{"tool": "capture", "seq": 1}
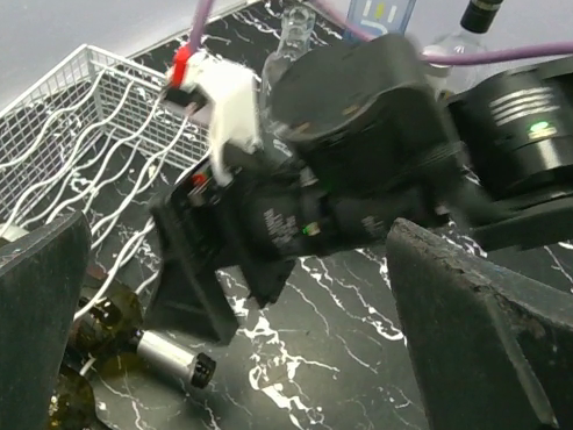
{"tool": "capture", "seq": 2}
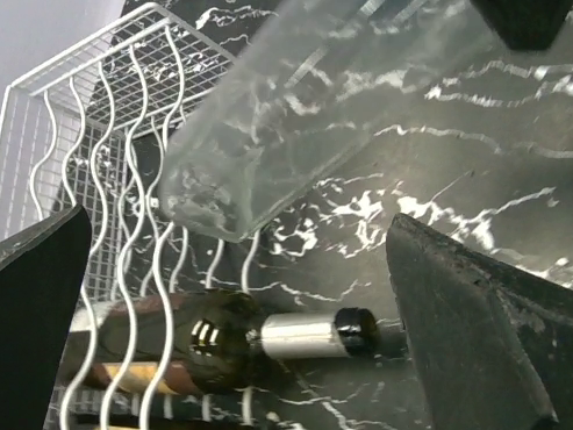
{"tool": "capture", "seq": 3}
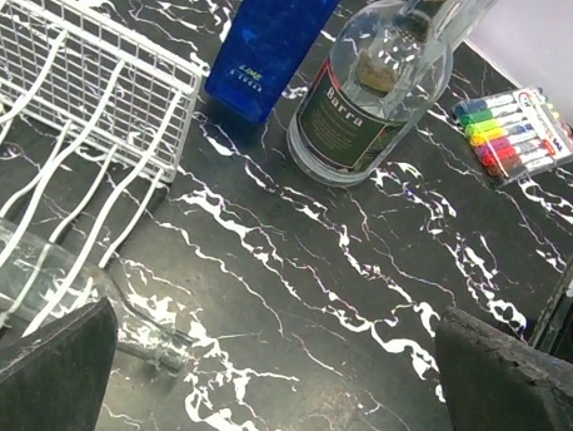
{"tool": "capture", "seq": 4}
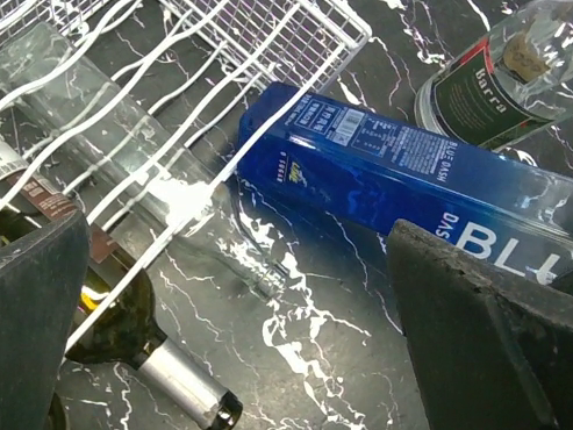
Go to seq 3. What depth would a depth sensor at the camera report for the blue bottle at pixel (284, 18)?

about 39 cm

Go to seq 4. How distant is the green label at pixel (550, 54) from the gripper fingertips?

about 31 cm

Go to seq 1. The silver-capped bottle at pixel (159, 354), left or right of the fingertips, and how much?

left 7 cm

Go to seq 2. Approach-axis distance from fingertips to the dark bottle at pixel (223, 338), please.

about 4 cm

